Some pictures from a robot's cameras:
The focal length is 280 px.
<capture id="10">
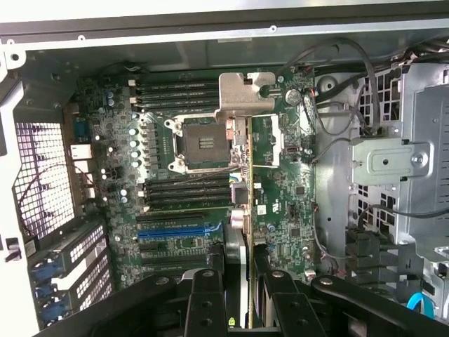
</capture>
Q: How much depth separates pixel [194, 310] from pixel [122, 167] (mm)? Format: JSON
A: {"result_mm": 279}
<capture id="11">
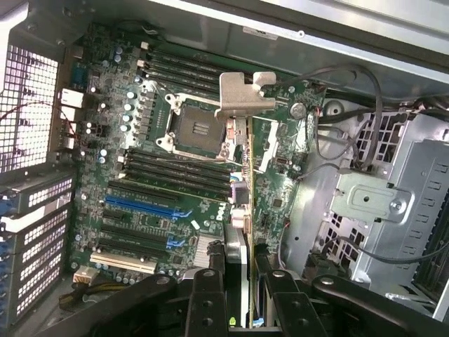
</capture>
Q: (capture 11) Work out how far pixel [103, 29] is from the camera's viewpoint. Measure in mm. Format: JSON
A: {"result_mm": 324}
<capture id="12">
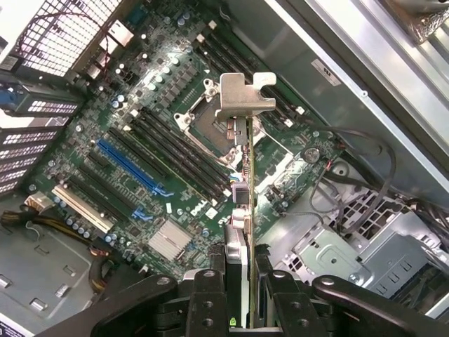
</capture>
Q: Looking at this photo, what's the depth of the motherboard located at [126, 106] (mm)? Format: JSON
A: {"result_mm": 339}
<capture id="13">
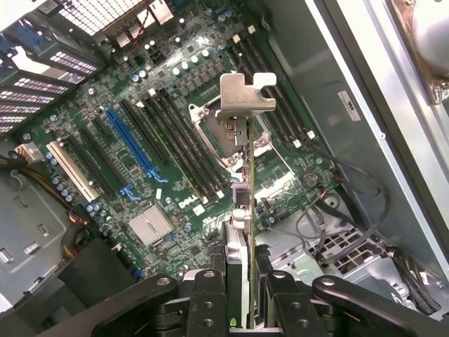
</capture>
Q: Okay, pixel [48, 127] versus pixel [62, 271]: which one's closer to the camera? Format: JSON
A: {"result": "pixel [62, 271]"}
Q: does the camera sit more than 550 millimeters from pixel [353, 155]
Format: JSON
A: {"result": false}
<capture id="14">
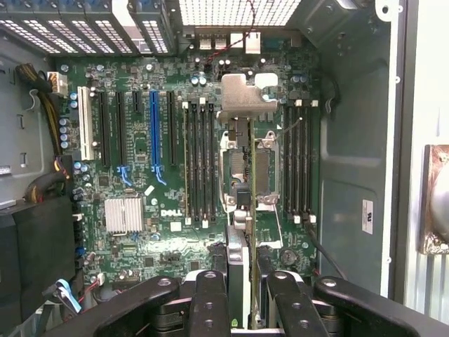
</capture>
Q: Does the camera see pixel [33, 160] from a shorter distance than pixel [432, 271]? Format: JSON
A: {"result": true}
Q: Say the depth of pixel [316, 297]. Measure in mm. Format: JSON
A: {"result_mm": 100}
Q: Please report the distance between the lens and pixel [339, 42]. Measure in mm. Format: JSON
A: {"result_mm": 273}
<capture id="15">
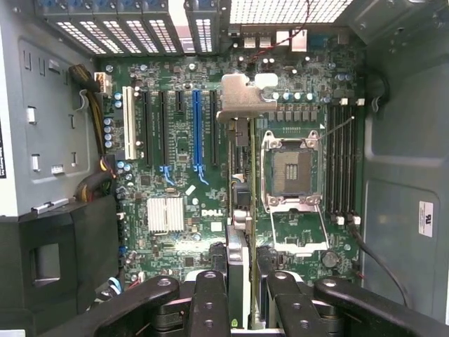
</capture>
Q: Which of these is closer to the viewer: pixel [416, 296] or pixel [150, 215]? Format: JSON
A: {"result": "pixel [416, 296]"}
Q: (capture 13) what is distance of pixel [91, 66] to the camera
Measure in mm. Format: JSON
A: {"result_mm": 305}
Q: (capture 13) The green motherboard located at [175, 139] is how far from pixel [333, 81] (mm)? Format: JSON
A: {"result_mm": 193}
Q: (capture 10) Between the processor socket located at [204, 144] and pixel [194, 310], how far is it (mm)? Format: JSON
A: {"result_mm": 287}
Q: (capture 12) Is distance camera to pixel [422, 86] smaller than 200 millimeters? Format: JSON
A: {"result": false}
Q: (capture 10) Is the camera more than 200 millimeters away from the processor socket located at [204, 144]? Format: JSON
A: {"result": true}
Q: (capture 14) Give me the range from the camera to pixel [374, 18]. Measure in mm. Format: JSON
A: {"result_mm": 212}
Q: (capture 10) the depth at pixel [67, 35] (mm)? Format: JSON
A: {"result_mm": 195}
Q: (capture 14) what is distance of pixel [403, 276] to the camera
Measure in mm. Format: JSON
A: {"result_mm": 216}
